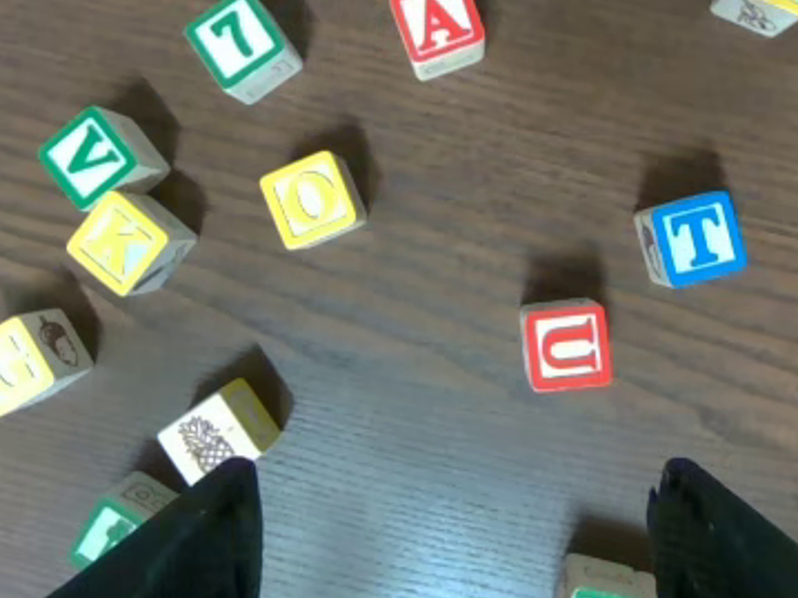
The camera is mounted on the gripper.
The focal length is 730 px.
If the robot collected items in top-down order as shown in the photo, which of the red-framed cube at (432, 7) or the yellow cube at (314, 201) would be collected earlier? Return JSON. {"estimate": "the red-framed cube"}
If the picture loses rows of pixels from its top, does the red-framed cube at (432, 7) outlast the yellow cube at (314, 201)? Return JSON. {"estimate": "no"}
